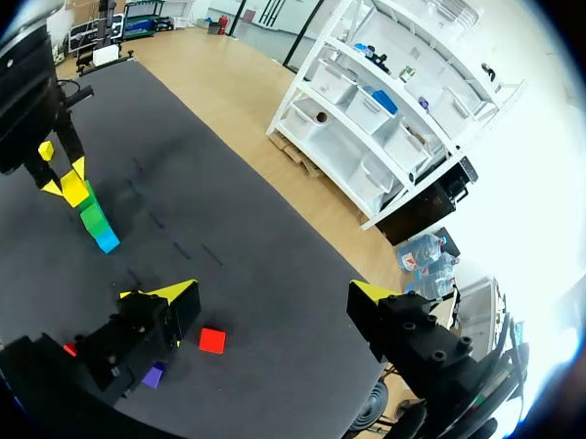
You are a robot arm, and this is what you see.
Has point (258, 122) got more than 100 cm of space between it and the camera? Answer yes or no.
yes

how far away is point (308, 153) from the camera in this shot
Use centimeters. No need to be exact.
148 cm

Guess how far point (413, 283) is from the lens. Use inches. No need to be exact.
57 in

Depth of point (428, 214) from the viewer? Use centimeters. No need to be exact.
132 cm

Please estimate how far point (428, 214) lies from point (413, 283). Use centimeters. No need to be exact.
57 cm

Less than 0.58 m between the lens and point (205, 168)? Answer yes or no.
yes

